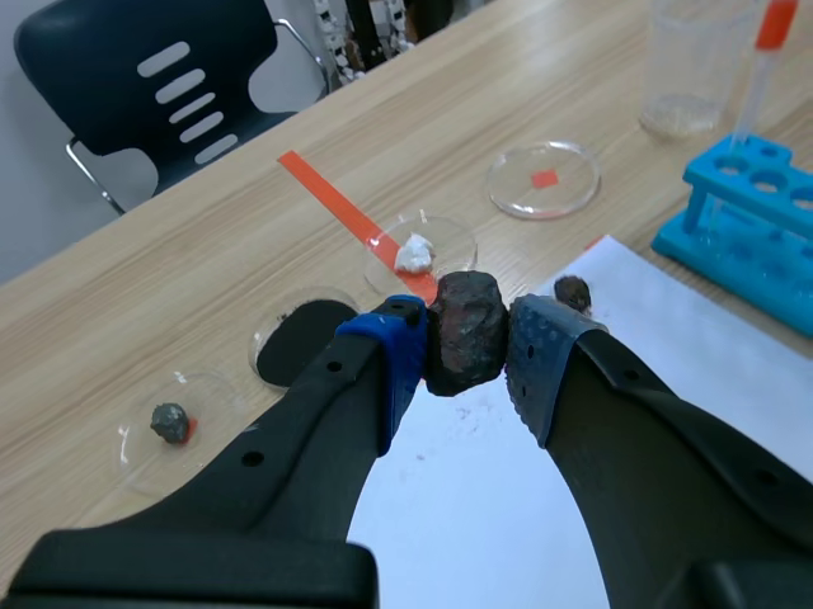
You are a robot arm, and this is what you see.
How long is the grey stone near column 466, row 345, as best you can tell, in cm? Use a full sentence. The actual length of the grey stone near column 466, row 345 is close to 3.3 cm.
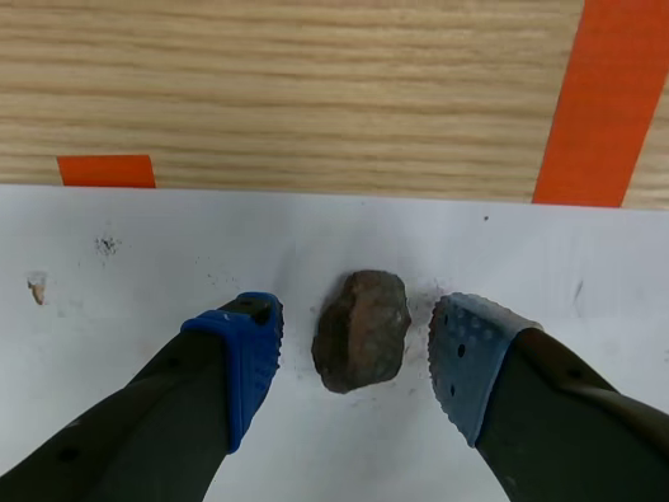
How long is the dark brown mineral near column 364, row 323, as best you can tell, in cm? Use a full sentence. The actual length of the dark brown mineral near column 364, row 323 is close to 3.0 cm.
